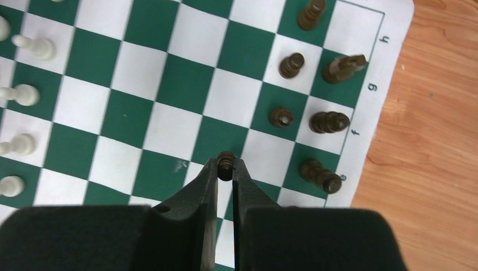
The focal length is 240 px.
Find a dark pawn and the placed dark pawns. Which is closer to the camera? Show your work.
Dark pawn: at (225, 167), depth ≈ 13.1 cm
Placed dark pawns: at (280, 117), depth ≈ 16.0 cm
Comparison: 13.1 < 16.0
Closer to the camera: dark pawn
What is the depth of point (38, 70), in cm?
18.2
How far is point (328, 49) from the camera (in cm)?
18.2
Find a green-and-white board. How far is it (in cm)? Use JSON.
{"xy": [168, 127], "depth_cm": 18.5}
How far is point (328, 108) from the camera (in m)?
0.19
